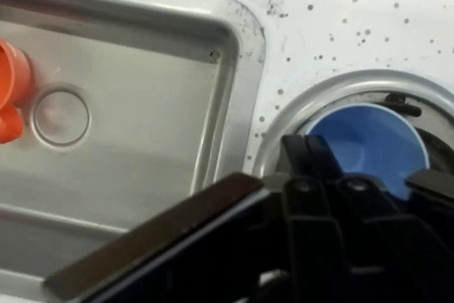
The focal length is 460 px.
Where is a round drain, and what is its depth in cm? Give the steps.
Location: (60, 114)
Edges: (40, 138), (80, 98)
Size in pixels = sqrt((80 - 40)**2 + (138 - 98)**2) = 57 px
Real size ~ 4.1 cm
Distance = focal length * real size / size in pixels = 460 * 4.1 / 57 = 33.1 cm
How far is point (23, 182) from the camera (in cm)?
33.2
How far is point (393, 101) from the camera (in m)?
0.246
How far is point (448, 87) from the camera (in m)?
0.256
